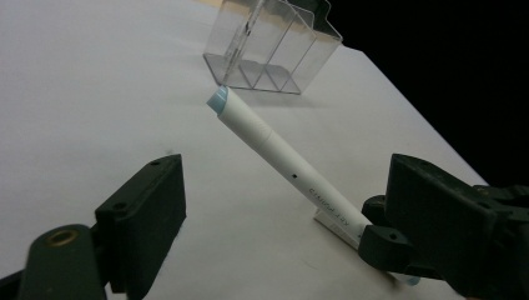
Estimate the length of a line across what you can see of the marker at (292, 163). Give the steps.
Real size ≈ 1.2 cm
Endpoints: (282, 175), (300, 156)
Size in pixels = √((300 - 282)² + (175 - 156)²) = 26 px
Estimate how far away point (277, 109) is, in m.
0.311
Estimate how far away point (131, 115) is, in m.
0.206
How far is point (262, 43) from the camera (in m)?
0.261
